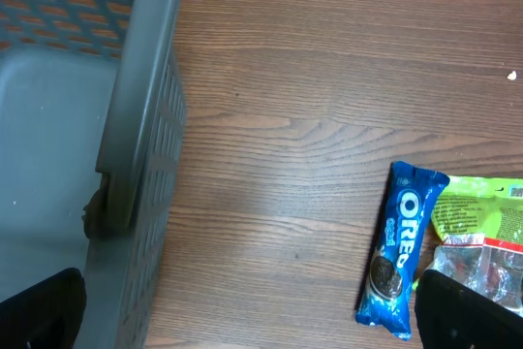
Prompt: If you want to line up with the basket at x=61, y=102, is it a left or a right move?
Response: left

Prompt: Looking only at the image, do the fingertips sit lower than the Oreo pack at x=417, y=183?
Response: yes

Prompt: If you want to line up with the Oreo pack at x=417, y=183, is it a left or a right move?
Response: right

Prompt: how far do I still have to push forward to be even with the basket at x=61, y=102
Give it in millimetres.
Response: 311 mm

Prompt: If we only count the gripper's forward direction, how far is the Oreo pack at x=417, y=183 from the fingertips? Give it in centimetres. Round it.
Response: 25 cm

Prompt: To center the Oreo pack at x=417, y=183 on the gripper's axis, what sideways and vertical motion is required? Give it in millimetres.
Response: right 200 mm, down 97 mm

